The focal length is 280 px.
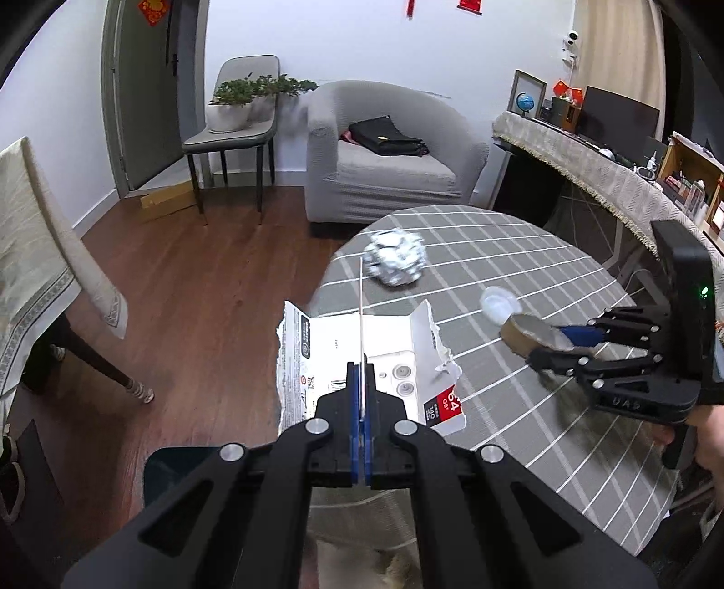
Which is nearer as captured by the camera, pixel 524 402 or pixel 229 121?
pixel 524 402

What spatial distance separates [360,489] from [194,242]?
4.241 feet

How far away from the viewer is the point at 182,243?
1092mm

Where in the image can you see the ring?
(531, 333)

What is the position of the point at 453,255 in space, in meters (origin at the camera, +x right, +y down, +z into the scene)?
(0.099, -0.042, 0.289)

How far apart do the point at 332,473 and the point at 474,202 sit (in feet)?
6.107

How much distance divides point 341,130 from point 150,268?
1076 millimetres

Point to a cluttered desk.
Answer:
[613, 158]

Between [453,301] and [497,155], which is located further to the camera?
[497,155]

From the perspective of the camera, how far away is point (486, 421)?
0.158 meters

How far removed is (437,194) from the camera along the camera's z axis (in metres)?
1.042

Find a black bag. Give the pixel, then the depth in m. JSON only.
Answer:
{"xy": [387, 135], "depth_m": 1.112}

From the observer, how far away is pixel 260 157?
1054 millimetres

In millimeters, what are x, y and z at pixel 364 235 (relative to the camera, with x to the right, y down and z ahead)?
(2, -62, 291)

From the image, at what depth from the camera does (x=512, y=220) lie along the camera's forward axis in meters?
0.392

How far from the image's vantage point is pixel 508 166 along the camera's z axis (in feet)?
4.141

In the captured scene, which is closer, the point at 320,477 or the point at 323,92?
the point at 320,477

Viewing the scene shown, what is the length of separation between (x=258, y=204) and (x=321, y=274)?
505 millimetres

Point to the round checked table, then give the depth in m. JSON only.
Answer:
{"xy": [522, 253], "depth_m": 0.321}

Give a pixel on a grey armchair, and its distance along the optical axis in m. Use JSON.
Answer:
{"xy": [385, 158], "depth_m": 1.036}

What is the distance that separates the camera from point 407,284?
245mm

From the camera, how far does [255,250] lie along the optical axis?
1.099 meters
